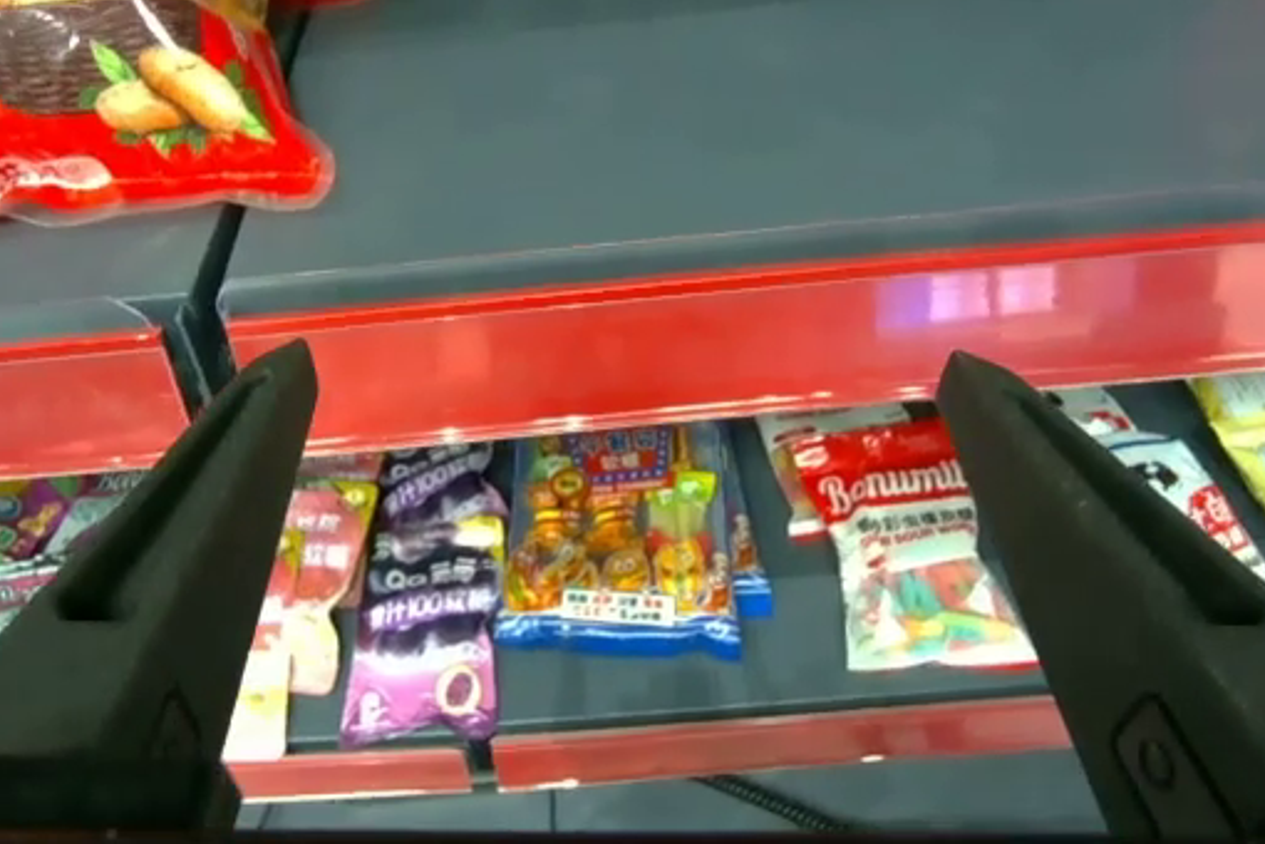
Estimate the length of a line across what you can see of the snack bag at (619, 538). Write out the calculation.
Real span ≈ 14.6 cm
Edge pixels: (514, 534), (727, 544)
Apparent span = √((727 - 514)² + (544 - 534)²) = 213 px
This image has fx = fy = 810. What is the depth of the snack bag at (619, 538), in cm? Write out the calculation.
Distance from the camera = focal length × real span / apparent span = 810 × 14.6 / 213 = 55.5 cm
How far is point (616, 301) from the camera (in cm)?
20.5
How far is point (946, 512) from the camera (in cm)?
55.0
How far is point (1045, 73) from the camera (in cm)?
23.4
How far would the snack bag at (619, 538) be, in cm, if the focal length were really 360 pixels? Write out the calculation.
Distance from the camera = focal length × real span / apparent span = 360 × 14.6 / 213 = 24.7 cm
